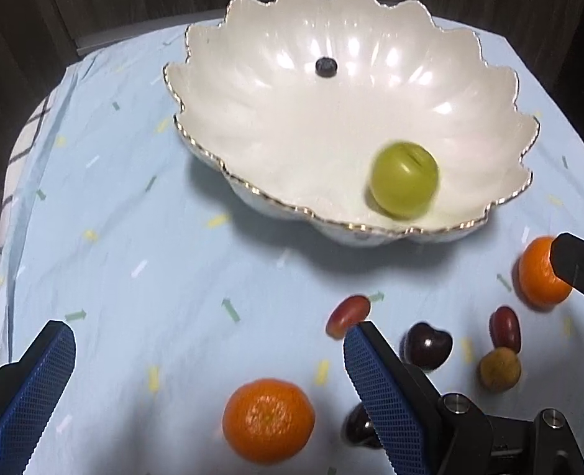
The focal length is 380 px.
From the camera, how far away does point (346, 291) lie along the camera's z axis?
241 mm

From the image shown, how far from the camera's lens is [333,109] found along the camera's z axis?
0.32 m

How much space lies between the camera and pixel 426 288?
9.62 inches

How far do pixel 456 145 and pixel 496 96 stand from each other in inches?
2.31

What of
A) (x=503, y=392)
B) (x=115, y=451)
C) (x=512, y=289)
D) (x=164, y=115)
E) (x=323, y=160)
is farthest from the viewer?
(x=164, y=115)

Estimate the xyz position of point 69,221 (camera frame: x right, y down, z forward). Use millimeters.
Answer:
(-165, -11, 252)

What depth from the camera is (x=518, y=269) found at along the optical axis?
0.825 ft

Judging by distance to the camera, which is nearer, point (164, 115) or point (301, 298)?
point (301, 298)

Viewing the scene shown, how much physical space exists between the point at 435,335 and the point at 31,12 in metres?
0.67

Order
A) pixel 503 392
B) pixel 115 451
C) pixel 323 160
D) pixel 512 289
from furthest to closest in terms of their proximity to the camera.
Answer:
pixel 323 160, pixel 512 289, pixel 503 392, pixel 115 451

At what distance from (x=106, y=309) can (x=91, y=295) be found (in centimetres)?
1.6

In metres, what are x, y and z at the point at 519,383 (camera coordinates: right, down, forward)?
(0.156, 0.095, 0.209)

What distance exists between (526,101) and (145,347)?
0.43 metres

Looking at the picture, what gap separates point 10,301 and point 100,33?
490mm

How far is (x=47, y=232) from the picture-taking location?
0.804 ft

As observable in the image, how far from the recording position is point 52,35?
471 millimetres

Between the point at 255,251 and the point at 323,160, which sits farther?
the point at 323,160

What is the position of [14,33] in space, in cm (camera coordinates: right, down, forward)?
(-43.9, -34.3, 43.9)

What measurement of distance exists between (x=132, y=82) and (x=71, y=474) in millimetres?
352

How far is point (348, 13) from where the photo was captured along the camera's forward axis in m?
0.34

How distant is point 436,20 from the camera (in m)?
0.42

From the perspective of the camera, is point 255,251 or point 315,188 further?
point 315,188

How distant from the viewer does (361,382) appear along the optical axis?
104mm
